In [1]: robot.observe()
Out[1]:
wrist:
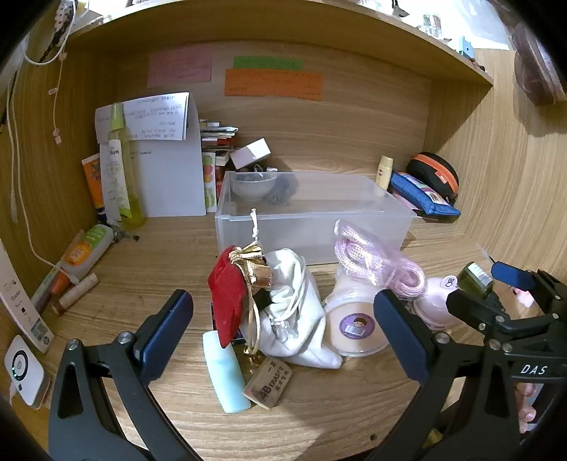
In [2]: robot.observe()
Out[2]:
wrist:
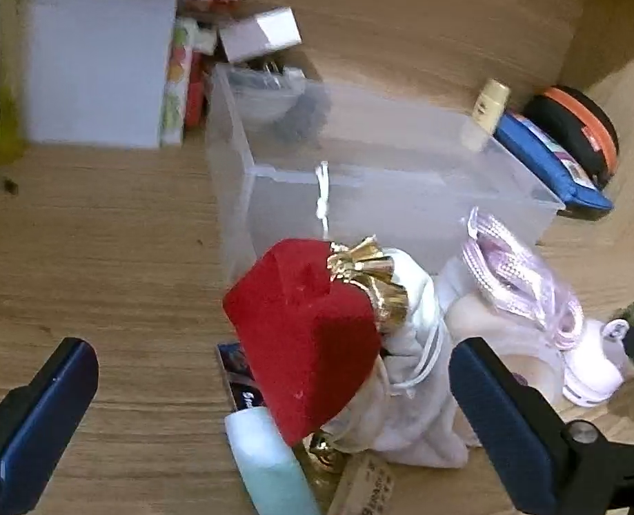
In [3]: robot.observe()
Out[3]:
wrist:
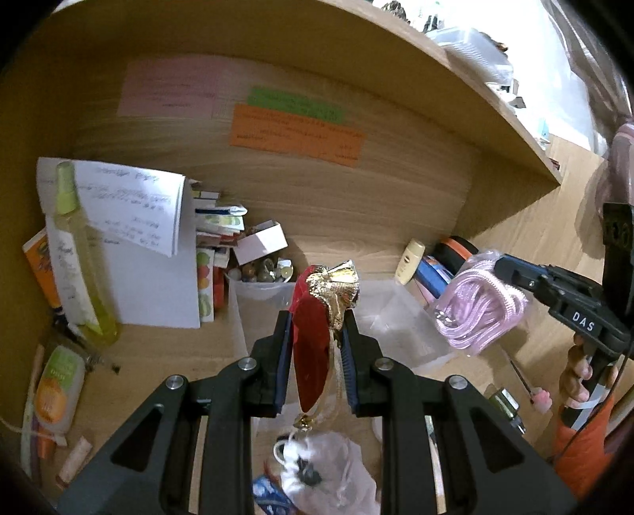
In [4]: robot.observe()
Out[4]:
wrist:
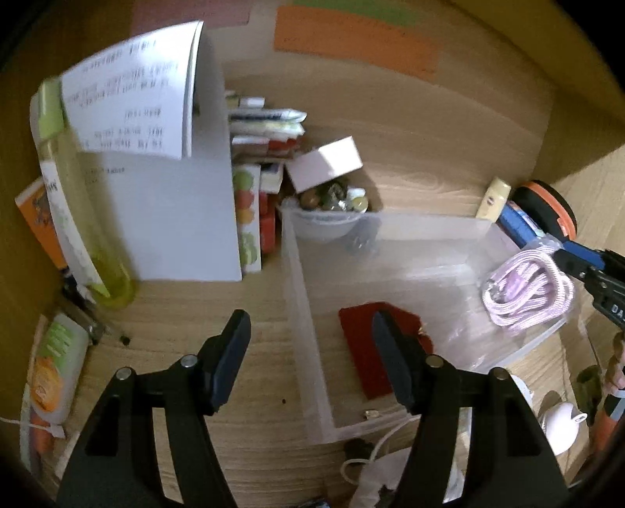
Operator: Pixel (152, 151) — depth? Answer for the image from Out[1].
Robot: Roughly 301 millimeters.
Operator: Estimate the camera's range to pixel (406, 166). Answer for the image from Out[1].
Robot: Somewhere near 516 millimeters.
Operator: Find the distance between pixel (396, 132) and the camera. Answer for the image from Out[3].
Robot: 362 millimeters or so.
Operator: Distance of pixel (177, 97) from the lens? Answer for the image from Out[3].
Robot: 232 millimeters or so.
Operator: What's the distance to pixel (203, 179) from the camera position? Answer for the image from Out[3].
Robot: The camera is 309 millimeters from pixel (203, 179).
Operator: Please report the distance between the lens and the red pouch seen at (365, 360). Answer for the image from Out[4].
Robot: Its depth is about 162 millimeters.
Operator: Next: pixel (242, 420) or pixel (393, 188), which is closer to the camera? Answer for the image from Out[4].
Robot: Pretty sure it's pixel (242, 420).
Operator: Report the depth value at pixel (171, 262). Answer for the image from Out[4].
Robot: 203 millimeters from the camera.
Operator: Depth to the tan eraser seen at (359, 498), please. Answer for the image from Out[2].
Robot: 149 millimeters or so.
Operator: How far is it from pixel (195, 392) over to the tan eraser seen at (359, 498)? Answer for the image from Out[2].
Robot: The distance is about 88 millimeters.
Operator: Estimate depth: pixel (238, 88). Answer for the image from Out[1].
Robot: I'd estimate 375 millimeters.
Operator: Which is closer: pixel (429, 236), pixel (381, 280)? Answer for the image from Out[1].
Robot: Pixel (381, 280).
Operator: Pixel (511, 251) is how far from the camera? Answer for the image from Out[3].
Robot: Depth: 386 millimeters.
